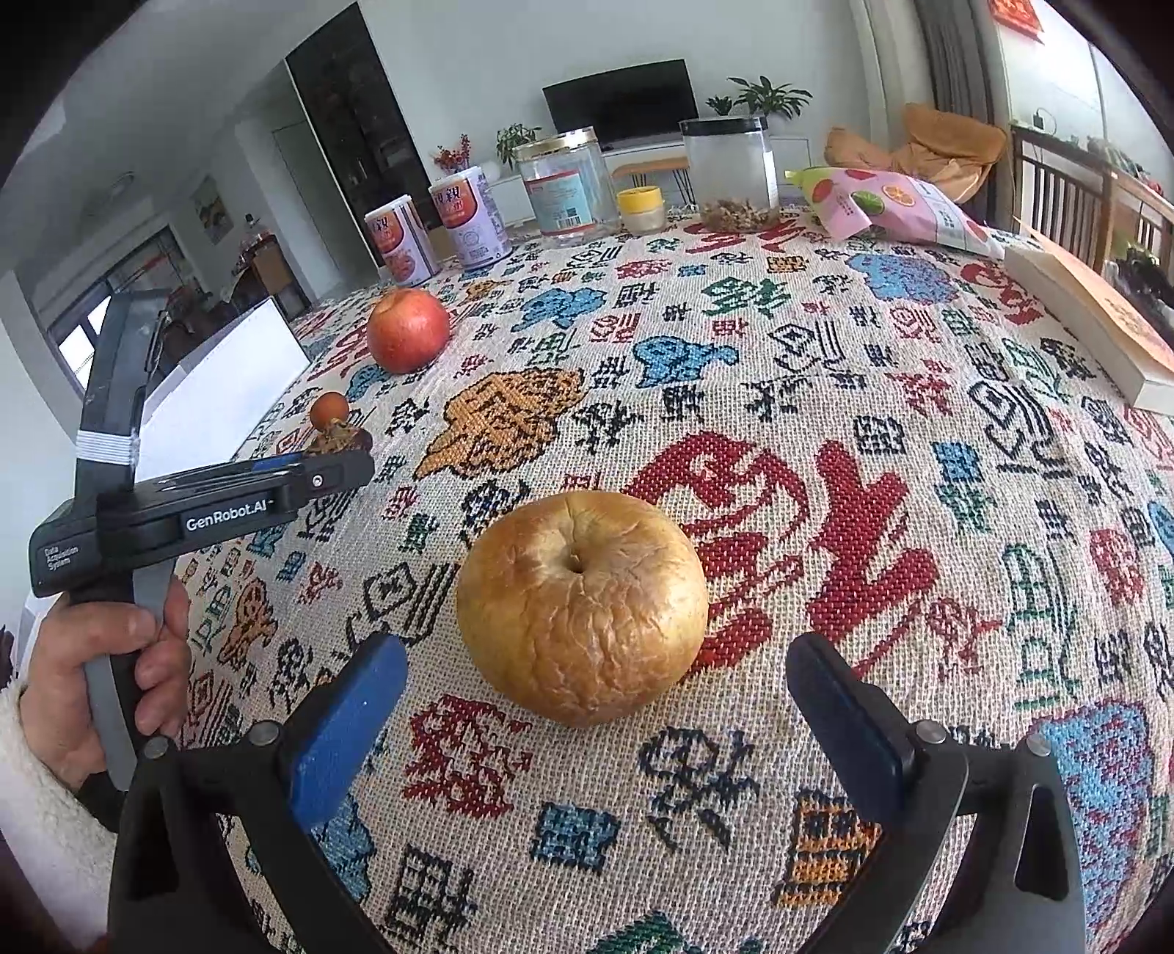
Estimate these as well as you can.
**Kindly provide the distance between the snack bag near column 896, row 206 and the wrinkled yellow apple near column 580, row 602. Use mm. Number only.**
421

**need width of the wrinkled yellow apple
Use mm. Number only.**
61

**Estimate the camera's range to the wrinkled yellow apple. Use mm. Number only.**
97

**Give me the range from the camera to the snack bag. Use mm. Number only.**
262

